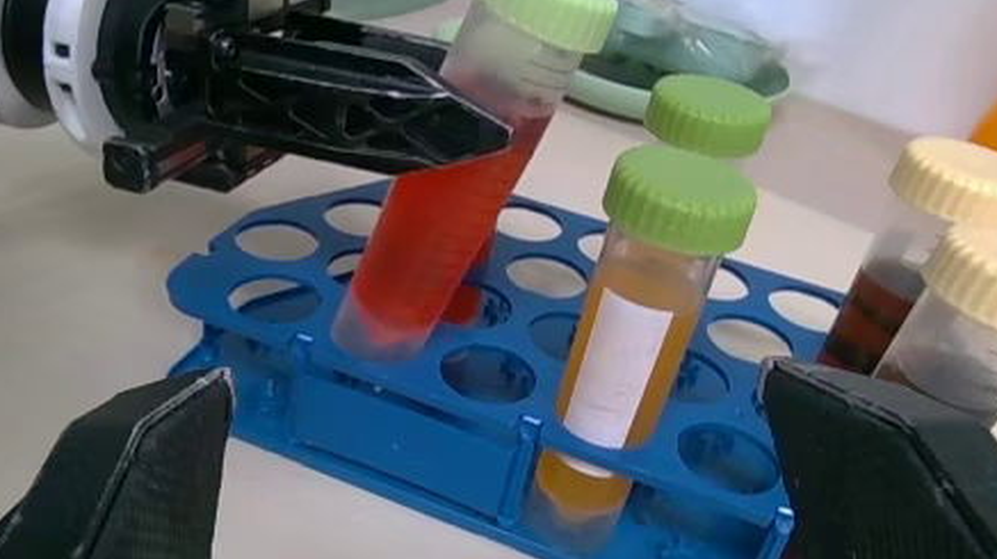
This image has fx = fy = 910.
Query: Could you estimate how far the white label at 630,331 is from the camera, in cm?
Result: 21.2 centimeters.
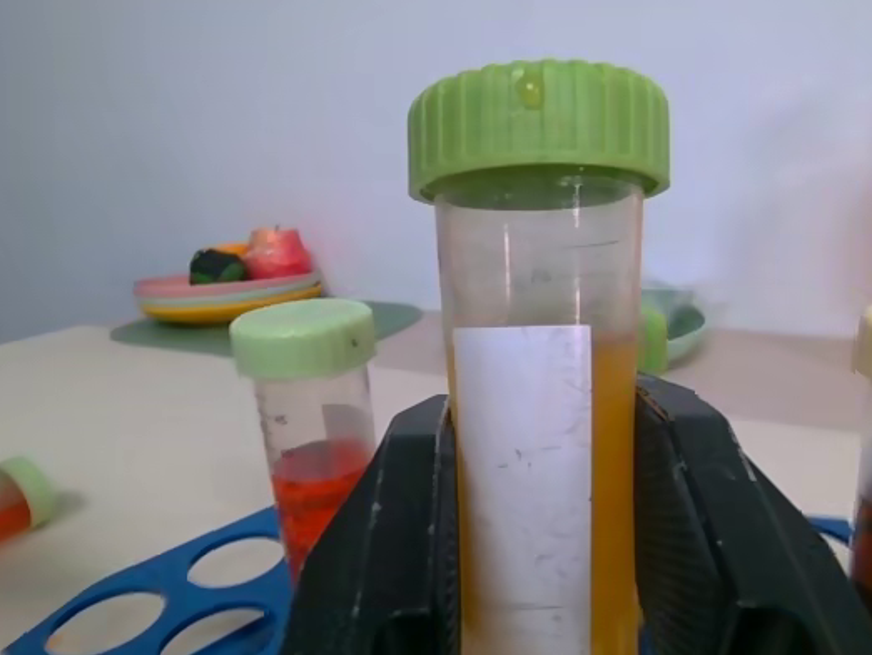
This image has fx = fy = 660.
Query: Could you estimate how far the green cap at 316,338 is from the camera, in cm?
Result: 15.4 centimeters.
